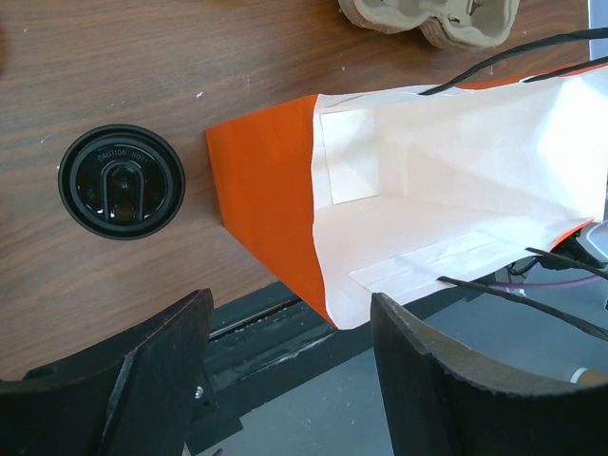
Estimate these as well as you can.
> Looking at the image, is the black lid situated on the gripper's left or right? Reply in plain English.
With the gripper as reference, the black lid sits to the left.
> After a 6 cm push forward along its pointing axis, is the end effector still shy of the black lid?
Yes
